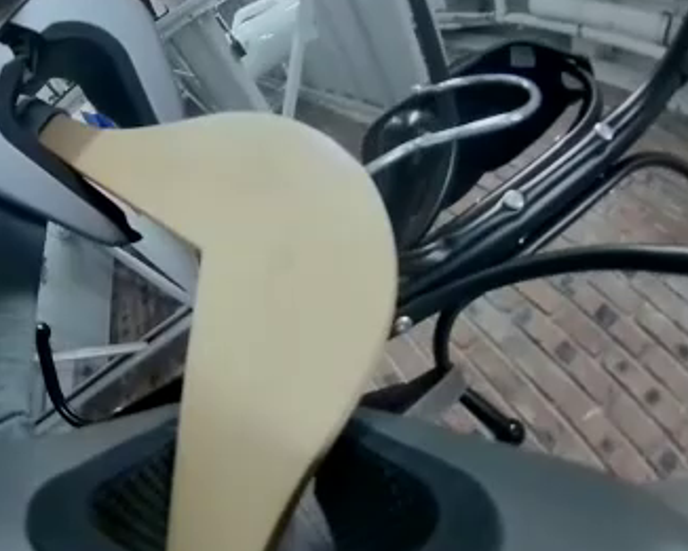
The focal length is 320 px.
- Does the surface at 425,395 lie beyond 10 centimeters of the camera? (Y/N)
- Y
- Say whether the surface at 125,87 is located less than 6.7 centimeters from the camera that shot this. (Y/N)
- N
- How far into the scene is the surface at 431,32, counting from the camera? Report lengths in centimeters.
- Roughly 20.6 centimeters from the viewpoint.
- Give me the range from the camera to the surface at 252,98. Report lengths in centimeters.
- Maybe 54.7 centimeters.
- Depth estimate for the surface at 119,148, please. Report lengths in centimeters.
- That's 8.6 centimeters.
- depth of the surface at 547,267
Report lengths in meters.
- 0.173 meters, roughly.
